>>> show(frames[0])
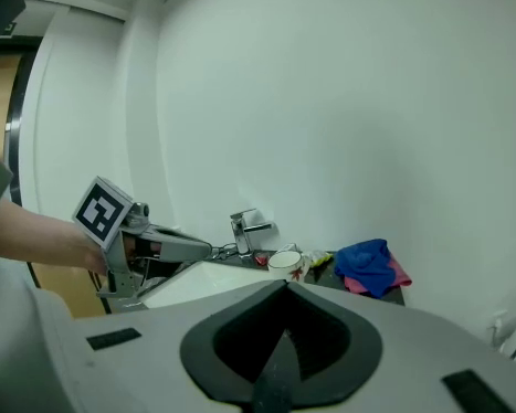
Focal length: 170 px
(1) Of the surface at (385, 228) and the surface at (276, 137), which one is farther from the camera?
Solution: The surface at (276, 137).
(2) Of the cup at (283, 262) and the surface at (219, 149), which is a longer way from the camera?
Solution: The surface at (219, 149).
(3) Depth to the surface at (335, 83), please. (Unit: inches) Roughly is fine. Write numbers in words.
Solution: Fifteen inches.
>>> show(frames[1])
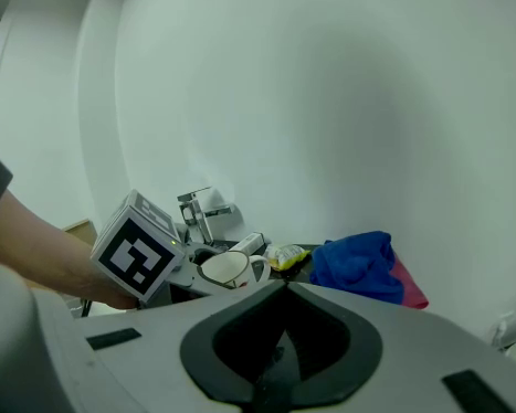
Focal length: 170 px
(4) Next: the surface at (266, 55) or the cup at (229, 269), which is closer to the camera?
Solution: The cup at (229, 269).
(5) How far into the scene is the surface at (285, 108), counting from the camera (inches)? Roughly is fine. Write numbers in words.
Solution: Thirteen inches.
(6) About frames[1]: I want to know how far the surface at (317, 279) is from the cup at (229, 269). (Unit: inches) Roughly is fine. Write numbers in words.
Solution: Five inches.
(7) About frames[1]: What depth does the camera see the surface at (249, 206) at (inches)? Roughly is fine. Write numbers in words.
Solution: Seventeen inches.
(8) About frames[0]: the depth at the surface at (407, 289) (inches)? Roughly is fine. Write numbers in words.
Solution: Sixteen inches.
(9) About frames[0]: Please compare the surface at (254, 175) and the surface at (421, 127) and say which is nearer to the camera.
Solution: The surface at (421, 127).
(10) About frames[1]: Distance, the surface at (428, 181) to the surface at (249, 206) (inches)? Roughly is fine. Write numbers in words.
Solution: Sixteen inches.
